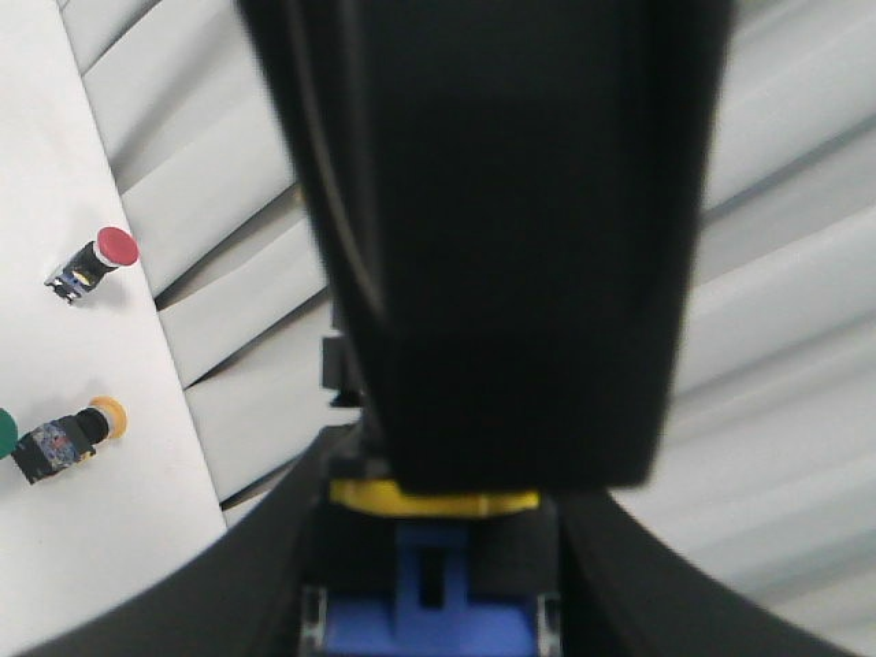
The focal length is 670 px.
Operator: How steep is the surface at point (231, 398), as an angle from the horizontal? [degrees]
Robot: 85
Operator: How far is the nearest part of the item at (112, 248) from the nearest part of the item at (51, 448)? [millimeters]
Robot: 102
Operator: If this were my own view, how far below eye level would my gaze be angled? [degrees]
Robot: 20
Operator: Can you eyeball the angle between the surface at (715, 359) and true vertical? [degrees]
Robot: 1
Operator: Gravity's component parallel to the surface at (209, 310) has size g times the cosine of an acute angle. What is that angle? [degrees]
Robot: 10
